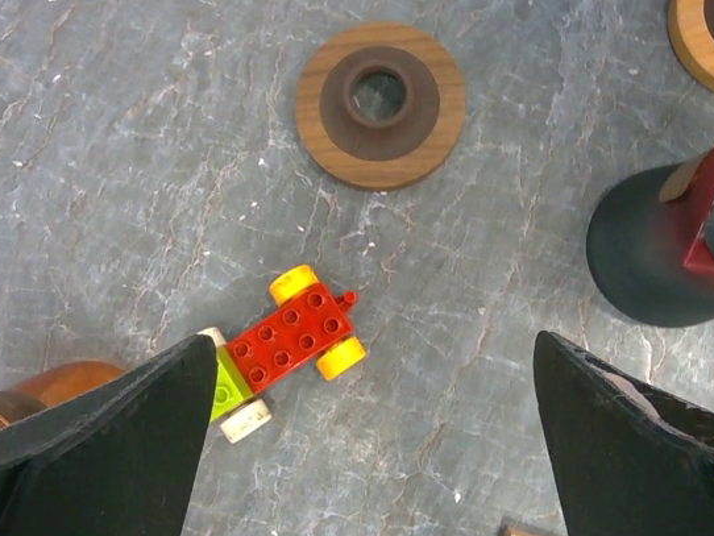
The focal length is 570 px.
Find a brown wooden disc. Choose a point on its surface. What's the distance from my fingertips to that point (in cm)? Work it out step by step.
Where the fingertips would meet: at (371, 347), depth ≈ 14.9 cm
Brown wooden disc: at (380, 154), depth ≈ 32.7 cm
Ahead = object depth − fingertip depth = 32.7 − 14.9 = 17.8 cm
Right of the fingertips ≈ 0.2 cm
Down from the fingertips ≈ -8.8 cm
Total distance = √(ahead² + right² + down²) = √(17.8² + 0.2² + (-8.8)²) = 19.9 cm
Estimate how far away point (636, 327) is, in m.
0.324
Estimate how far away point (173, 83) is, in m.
0.354
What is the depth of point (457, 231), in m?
0.335
